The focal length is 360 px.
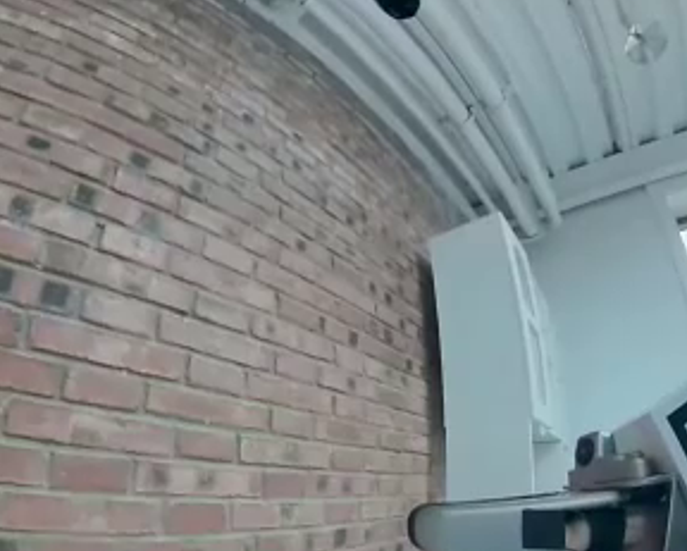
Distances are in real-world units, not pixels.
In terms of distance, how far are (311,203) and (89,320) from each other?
674 millimetres

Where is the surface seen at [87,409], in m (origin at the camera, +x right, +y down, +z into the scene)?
(-0.348, 0.165, 0.387)

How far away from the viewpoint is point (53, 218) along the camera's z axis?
1.497 ft

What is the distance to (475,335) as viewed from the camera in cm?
114.9

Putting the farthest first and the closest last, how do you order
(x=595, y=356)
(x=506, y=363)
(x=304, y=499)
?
(x=595, y=356) → (x=506, y=363) → (x=304, y=499)

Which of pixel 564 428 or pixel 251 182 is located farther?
pixel 564 428

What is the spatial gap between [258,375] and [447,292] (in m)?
0.829

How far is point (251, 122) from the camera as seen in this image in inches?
37.00

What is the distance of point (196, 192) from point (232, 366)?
0.359 m

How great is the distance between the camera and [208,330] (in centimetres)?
60.0

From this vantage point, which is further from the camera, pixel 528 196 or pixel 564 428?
pixel 528 196

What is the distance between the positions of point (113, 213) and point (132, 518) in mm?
493

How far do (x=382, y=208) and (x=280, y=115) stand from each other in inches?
19.08

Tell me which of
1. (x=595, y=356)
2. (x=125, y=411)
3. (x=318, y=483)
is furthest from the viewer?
(x=595, y=356)

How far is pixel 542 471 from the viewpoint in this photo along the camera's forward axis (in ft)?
4.578

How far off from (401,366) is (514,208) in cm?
155.7

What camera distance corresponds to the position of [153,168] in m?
0.644

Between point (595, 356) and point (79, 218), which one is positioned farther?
point (595, 356)

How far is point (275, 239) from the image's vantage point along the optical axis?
2.744ft

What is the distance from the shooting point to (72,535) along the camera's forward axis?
0.293 metres

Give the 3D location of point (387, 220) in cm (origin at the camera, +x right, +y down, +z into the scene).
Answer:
(15.7, -19.6, 135.5)

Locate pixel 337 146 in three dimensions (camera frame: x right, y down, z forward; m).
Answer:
(-0.012, -0.433, 1.261)

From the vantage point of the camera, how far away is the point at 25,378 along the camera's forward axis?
0.339 m
